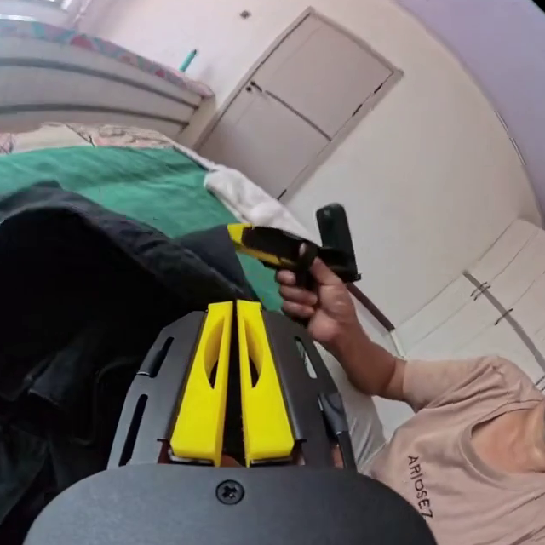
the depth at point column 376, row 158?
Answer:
approximately 2418 millimeters
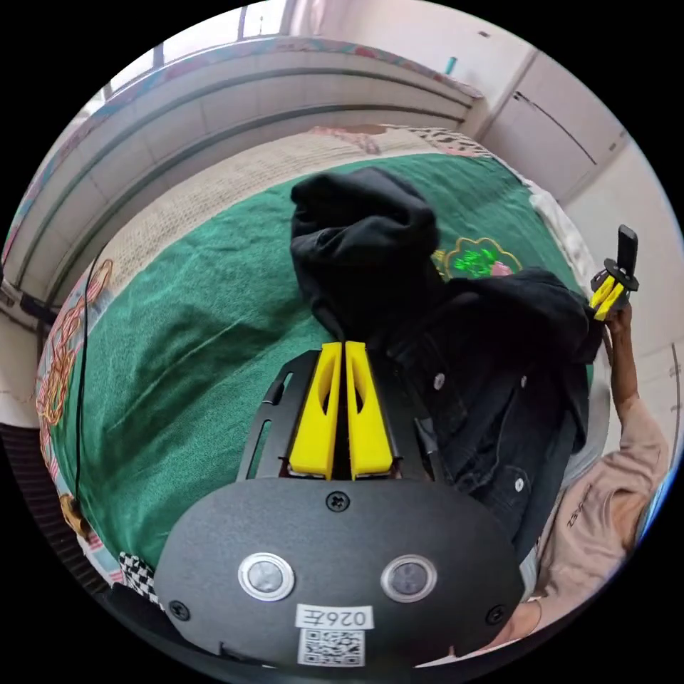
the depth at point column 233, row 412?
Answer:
approximately 209 millimeters
